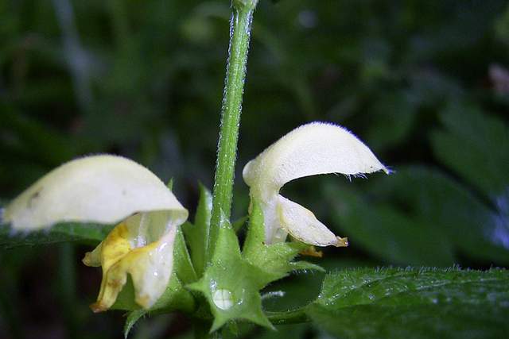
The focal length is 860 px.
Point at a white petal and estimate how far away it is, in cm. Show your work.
Pixel: (91, 194)
Edges: (5, 207), (168, 188)
Span in pixels = √((168 - 5)² + (207 - 188)²) = 164 px
True span ≈ 1.6 cm
Depth = focal length × true span / span in pixels = 860 × 1.6 / 164 = 8.4 cm
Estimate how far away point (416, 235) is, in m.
0.141
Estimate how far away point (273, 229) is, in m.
0.101
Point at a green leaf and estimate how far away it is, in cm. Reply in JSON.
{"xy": [3, 234], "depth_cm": 10.2}
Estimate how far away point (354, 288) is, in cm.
9.3
